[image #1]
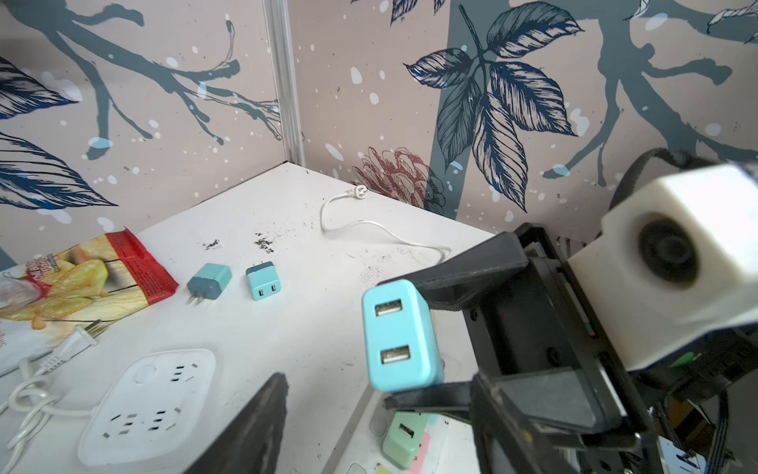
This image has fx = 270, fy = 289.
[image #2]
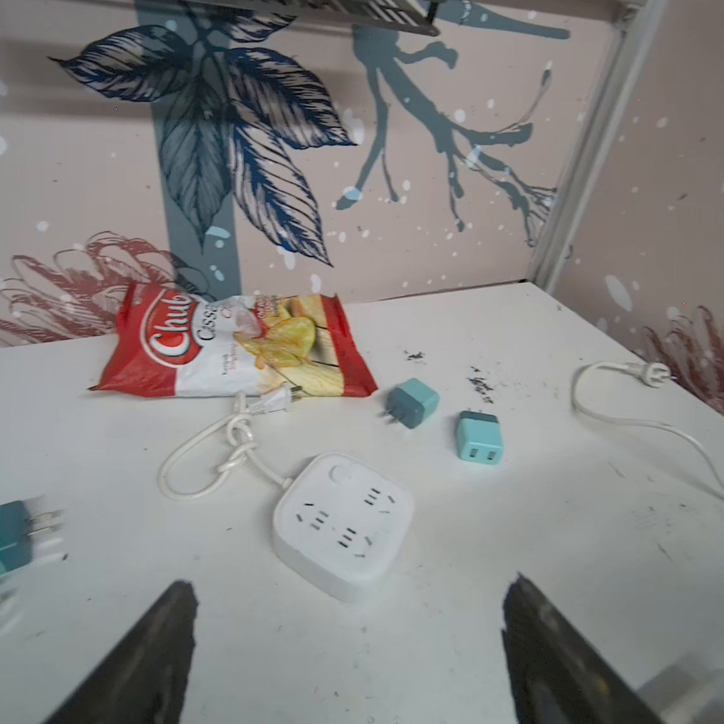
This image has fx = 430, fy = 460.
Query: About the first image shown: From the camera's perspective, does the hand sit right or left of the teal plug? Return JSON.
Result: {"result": "right"}
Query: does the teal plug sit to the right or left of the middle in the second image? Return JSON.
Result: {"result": "right"}
